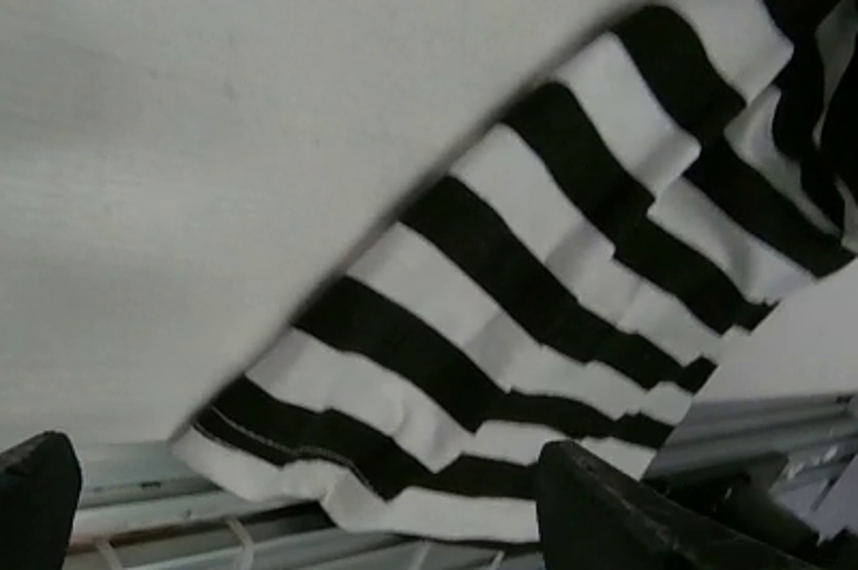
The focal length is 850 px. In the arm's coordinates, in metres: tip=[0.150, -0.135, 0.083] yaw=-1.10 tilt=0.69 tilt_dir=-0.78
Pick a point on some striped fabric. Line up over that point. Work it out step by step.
Striped fabric: at (741, 138)
Where the gripper would land: (125, 285)
Error right in the picture ≈ 0.198 m
Error up in the picture ≈ -0.008 m (measured in the arm's xy plane; from this camera angle, the point appears above the landing spot)
Picture right, in the arm's axes = (cos(yaw), sin(yaw)) = (cos(-1.10), sin(-1.10)) = (0.454, -0.891)
Picture up, in the arm's axes = (-sin(yaw), cos(yaw)) = (0.891, 0.454)
Move = error right × picture right + error up × picture up = 0.198 × (0.454, -0.891) + (-0.008) × (0.891, 0.454) = (0.083, -0.180) m
New position = tip + move = (0.150, -0.135) + (0.083, -0.180) = (0.233, -0.315) m
Distance to move = √(0.083² + (-0.180)²) = 0.198 m
Lined up before the move (within 0.02 m)? 0.198 ≥ 0.02, so no
